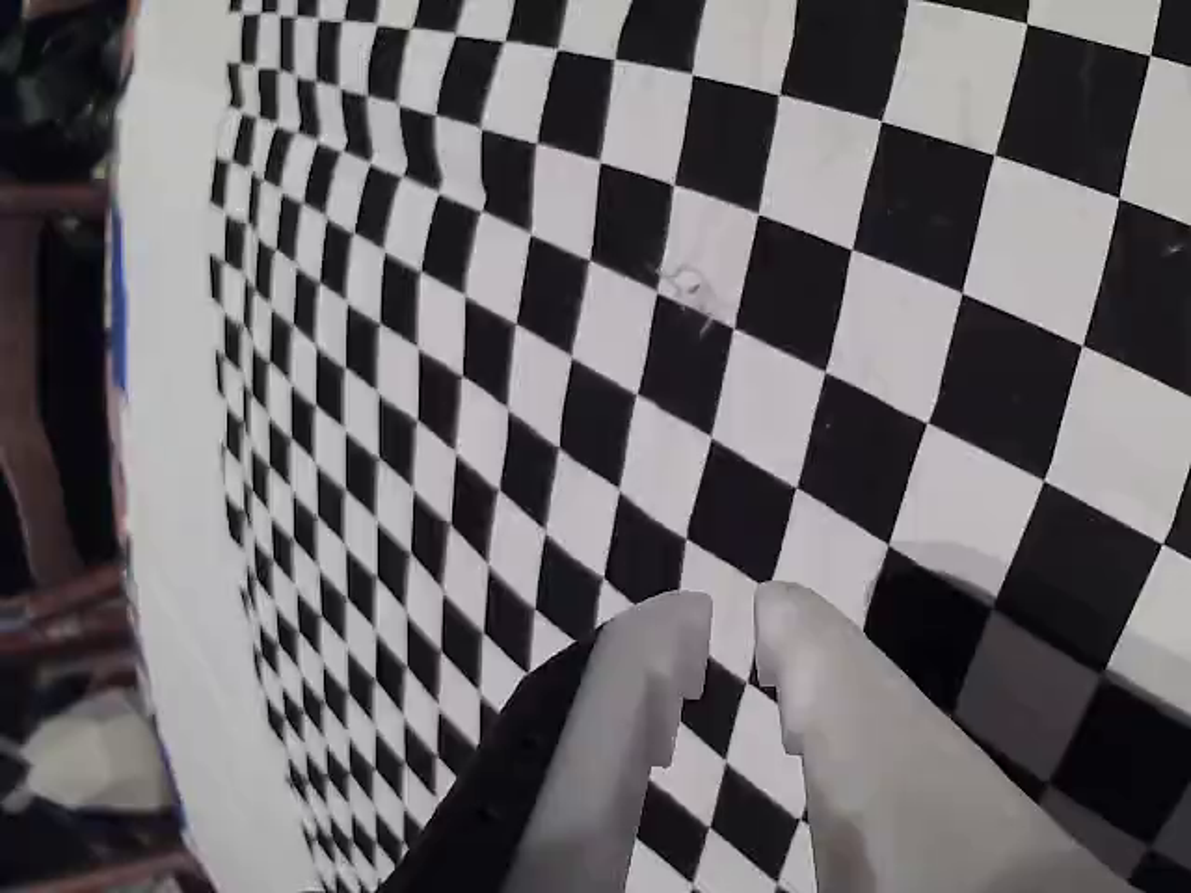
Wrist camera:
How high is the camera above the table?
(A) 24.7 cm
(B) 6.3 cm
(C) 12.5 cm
(C) 12.5 cm
